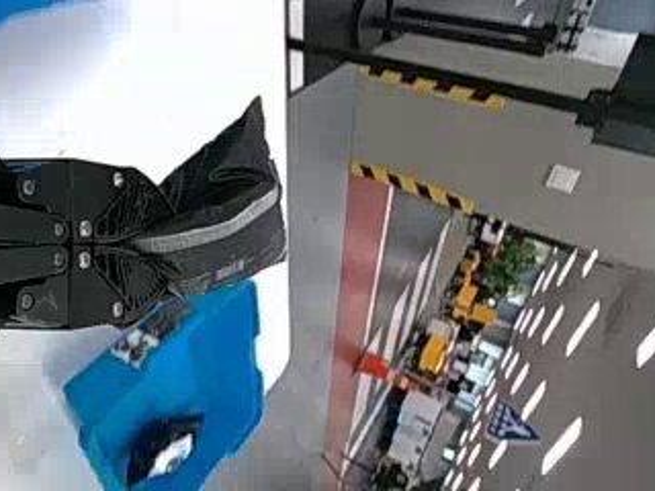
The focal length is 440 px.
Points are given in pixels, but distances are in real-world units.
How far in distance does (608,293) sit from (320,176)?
17.351ft

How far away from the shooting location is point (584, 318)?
6.490 meters

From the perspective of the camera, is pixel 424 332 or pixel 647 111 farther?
pixel 424 332

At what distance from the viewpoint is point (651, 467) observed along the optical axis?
12.063ft

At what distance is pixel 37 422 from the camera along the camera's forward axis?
0.398 m

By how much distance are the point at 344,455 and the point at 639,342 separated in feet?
12.804

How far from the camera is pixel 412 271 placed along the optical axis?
5.971 metres

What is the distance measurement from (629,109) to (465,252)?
9804 millimetres

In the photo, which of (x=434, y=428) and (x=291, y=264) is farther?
(x=434, y=428)

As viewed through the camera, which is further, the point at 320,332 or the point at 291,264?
the point at 320,332

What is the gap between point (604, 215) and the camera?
2.202 m

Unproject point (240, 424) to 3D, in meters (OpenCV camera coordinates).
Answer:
(-0.130, 0.268, 0.657)

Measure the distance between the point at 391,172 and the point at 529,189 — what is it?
76.6 cm

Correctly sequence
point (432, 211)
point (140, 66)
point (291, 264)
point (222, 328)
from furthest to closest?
point (432, 211)
point (291, 264)
point (222, 328)
point (140, 66)

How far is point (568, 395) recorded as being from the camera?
19.426 ft

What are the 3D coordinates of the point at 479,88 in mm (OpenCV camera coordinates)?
(499, -514, 1462)

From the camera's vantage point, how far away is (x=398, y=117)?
2479 mm

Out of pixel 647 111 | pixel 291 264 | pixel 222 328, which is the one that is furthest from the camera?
pixel 291 264

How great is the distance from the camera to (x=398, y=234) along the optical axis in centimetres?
461.6

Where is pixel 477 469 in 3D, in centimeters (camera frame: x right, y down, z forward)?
(254.5, 380.6, 756.6)

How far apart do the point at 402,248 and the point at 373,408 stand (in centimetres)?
305.7

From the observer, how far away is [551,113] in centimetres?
207.9

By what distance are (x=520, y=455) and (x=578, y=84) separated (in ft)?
19.186
